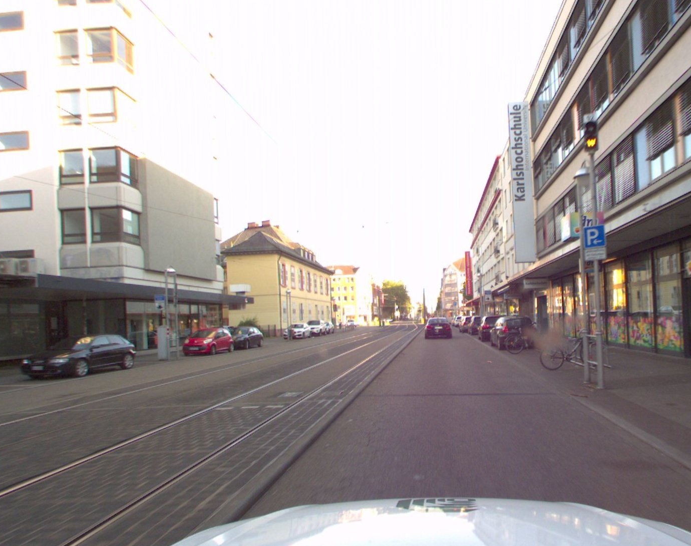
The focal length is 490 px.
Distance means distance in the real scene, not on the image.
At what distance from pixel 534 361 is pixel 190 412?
34.2ft

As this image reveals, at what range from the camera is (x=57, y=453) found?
20.9 feet

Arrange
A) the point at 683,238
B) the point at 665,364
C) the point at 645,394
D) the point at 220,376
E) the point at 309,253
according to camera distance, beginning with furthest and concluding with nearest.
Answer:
the point at 309,253 > the point at 220,376 > the point at 683,238 > the point at 665,364 > the point at 645,394

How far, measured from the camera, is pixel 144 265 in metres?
30.4

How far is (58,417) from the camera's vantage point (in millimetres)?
9103

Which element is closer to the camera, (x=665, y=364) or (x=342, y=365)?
(x=665, y=364)

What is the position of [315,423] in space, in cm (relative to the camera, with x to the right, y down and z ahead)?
(-37, 208, 684)

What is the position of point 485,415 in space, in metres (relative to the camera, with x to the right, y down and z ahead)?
(2.21, 2.19, 7.19)

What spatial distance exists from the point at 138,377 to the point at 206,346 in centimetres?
994

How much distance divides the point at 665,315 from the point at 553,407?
8.38m

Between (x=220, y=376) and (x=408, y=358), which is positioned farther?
(x=408, y=358)

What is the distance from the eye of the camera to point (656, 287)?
1318 cm

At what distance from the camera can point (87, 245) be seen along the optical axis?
95.5 ft

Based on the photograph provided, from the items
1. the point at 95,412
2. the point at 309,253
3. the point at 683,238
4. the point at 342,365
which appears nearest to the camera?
the point at 95,412

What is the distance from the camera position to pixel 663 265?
1321 cm

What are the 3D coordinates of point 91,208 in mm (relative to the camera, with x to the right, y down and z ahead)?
(-13185, -3244, 29325)

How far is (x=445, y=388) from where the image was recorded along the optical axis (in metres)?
9.94

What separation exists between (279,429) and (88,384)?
12143mm

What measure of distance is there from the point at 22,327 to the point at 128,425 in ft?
68.4

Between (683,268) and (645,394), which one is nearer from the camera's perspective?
(645,394)

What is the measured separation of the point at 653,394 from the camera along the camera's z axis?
7.54 m

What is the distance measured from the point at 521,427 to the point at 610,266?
13.2m

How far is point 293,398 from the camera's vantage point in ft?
30.6
